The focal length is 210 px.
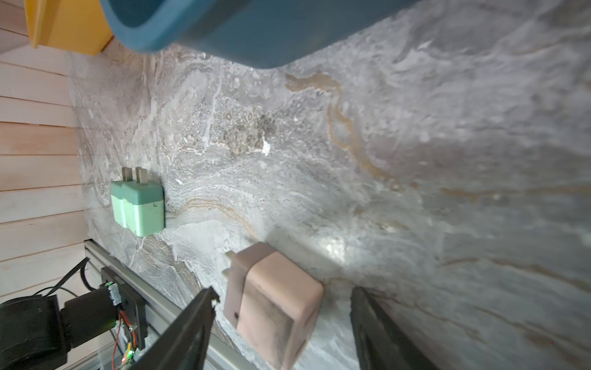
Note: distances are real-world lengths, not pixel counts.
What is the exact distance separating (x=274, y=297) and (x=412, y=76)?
102 mm

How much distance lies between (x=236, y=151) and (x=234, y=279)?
0.075m

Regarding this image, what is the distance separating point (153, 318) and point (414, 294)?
1.043 feet

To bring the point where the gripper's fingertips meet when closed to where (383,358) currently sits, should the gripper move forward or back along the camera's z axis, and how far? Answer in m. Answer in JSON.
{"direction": "back", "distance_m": 0.025}

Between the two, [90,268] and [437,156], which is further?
[90,268]

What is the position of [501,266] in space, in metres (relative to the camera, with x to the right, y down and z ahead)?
(0.070, 0.025, 0.067)

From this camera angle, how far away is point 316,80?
0.328 feet

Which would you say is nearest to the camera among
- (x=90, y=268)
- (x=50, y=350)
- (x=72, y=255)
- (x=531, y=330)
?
(x=531, y=330)

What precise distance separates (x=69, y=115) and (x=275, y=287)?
704 millimetres

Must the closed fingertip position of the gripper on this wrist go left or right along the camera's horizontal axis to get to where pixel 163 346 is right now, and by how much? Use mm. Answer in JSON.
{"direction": "left", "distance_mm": 36}

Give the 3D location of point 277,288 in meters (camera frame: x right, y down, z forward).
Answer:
(-0.004, 0.046, 0.097)

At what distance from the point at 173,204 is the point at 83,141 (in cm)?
41.1

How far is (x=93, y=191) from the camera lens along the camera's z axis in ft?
1.412

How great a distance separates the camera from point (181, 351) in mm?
62

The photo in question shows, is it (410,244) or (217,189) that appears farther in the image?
(217,189)

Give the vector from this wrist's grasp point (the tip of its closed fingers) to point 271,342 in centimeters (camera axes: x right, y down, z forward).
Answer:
(-0.7, 1.9, 0.1)

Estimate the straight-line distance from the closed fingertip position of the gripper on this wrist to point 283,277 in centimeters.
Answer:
1.1

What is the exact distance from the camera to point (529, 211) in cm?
6.2

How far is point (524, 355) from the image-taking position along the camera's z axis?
0.066 m

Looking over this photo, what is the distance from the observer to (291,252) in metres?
0.120

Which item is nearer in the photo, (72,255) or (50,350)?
(50,350)

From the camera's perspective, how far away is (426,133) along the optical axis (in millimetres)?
76

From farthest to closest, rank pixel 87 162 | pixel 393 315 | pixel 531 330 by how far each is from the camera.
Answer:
pixel 87 162
pixel 393 315
pixel 531 330

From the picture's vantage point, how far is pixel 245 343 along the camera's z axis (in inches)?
6.22

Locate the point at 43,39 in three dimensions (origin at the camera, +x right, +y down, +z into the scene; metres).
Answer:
(-0.276, -0.152, 0.235)

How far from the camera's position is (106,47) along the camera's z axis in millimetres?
289

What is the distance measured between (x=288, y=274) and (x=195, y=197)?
0.371 feet
